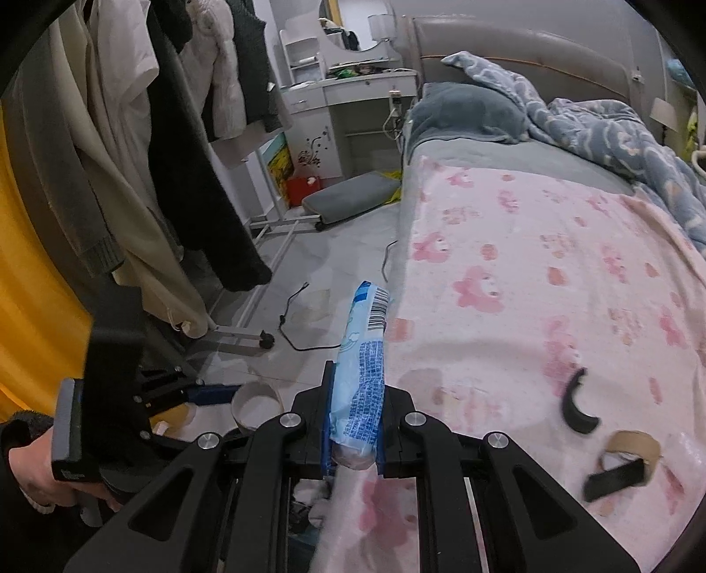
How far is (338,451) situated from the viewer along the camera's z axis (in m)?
0.08

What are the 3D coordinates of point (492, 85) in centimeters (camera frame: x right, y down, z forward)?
(53.5, -81.1, 69.3)

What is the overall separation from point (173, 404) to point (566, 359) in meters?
0.32

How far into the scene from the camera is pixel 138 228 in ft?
1.14

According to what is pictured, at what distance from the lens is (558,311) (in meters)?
0.20

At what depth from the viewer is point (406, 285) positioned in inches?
11.27

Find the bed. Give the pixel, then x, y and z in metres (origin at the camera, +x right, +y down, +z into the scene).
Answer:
(529, 247), at (0.215, -0.061, 0.274)

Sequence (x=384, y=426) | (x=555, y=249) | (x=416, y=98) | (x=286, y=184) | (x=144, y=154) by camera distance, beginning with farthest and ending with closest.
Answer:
(x=286, y=184), (x=416, y=98), (x=144, y=154), (x=555, y=249), (x=384, y=426)

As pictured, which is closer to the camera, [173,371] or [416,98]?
[173,371]

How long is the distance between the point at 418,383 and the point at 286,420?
14.5cm

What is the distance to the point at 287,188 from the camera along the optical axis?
1.41 metres

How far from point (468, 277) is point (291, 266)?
90.8 cm

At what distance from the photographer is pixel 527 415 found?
0.15 m

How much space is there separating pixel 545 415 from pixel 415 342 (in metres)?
0.13

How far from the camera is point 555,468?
0.12 meters

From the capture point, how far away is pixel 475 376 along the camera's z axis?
0.19 meters

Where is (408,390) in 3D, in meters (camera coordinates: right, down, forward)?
(0.044, 0.072, 0.199)

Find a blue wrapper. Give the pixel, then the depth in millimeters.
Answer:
[361,366], 99 millimeters

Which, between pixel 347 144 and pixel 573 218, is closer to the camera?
pixel 573 218
